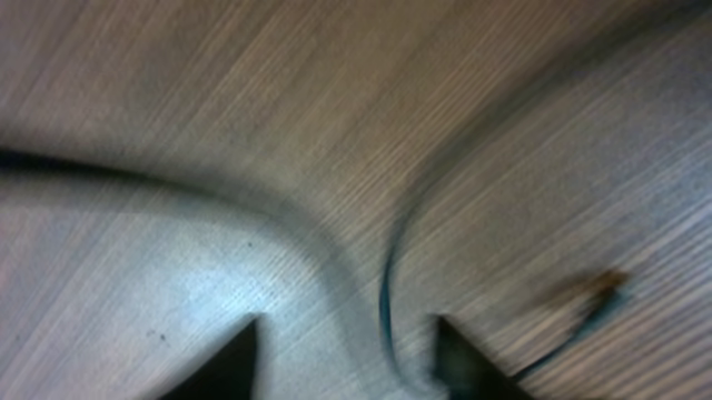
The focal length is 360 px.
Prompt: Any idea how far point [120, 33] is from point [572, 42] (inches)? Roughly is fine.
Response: 12 inches

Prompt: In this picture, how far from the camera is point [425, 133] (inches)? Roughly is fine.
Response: 9 inches

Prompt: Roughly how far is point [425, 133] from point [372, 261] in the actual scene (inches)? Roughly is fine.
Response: 4 inches

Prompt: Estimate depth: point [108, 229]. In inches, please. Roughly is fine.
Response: 12 inches

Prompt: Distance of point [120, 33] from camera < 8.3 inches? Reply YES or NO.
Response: NO

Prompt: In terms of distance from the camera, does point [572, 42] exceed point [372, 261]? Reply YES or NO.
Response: NO

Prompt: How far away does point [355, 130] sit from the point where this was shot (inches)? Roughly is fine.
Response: 9 inches

